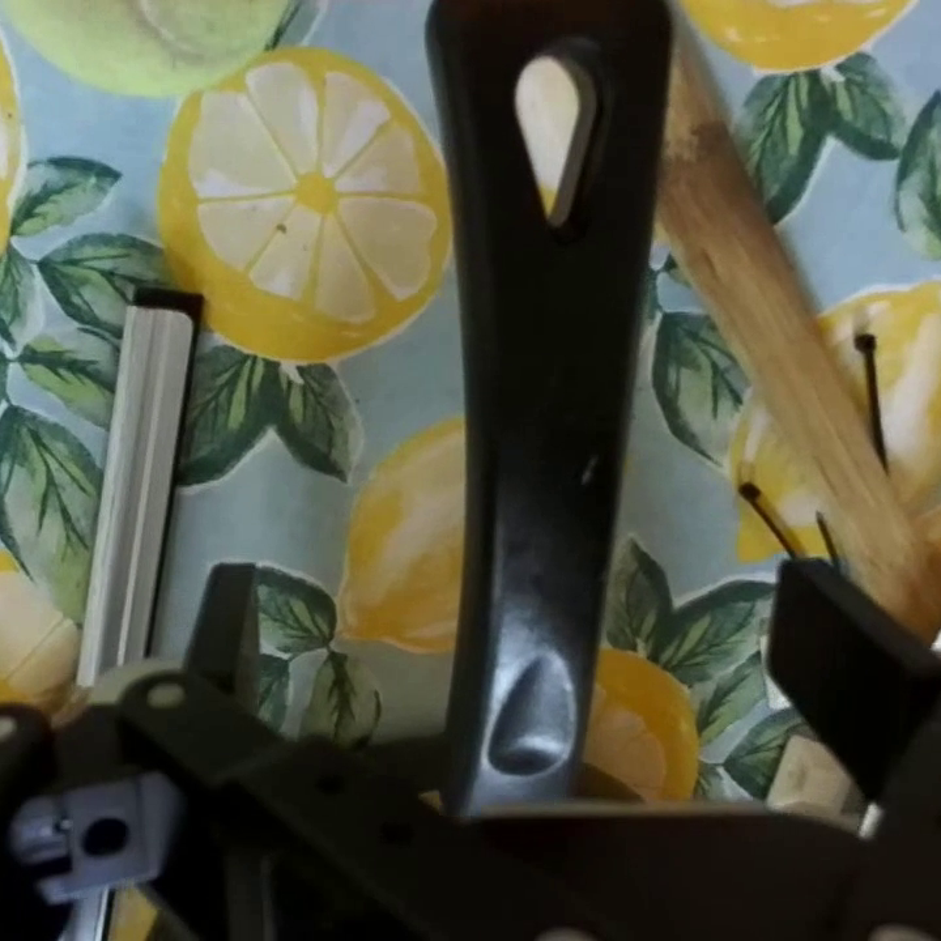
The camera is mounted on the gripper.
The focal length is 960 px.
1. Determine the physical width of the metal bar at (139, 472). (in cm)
Approx. 1.8 centimetres
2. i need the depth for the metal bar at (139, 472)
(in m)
Approx. 0.248 metres
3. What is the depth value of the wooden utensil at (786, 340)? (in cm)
Approx. 26.5 centimetres
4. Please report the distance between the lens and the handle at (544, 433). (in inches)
Approx. 6.0 inches
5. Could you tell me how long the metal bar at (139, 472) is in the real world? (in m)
Approx. 0.101 metres
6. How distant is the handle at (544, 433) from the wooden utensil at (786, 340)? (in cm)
Approx. 14.9 centimetres
